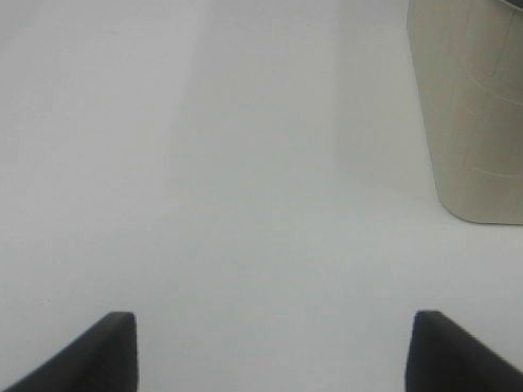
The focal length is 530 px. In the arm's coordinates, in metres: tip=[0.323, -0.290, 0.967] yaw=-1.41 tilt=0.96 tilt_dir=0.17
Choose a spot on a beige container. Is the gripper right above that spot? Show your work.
Beige container: at (510, 115)
Going straight down, the gripper lands: below the picture
Offset right in the picture ~ 0.154 m
Offset up in the picture ~ 0.196 m
Picture right, in the arm's axes = (cos(yaw), sin(yaw)) = (cos(-1.41), sin(-1.41)) = (0.160, -0.987)
Picture up, in the arm's axes = (-sin(yaw), cos(yaw)) = (0.987, 0.160)
Move = offset right * picture right + offset up * picture up = 0.154 * (0.160, -0.987) + 0.196 * (0.987, 0.160) = (0.218, -0.121) m
Goal = tip + move = (0.323, -0.290) + (0.218, -0.121) = (0.541, -0.411) m
Distance to move = sqrt(0.218**2 + (-0.121)**2) = 0.249 m
Lined up (within 0.02 m)? 0.249 >= 0.02, so no
